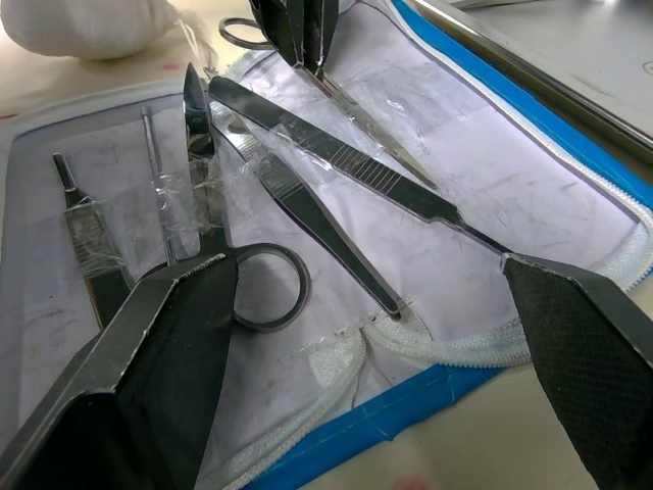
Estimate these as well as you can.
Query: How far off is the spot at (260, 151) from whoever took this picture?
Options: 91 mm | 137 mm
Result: 137 mm
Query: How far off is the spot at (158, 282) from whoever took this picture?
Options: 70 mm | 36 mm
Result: 70 mm
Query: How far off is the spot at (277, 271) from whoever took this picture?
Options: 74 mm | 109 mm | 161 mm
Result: 109 mm
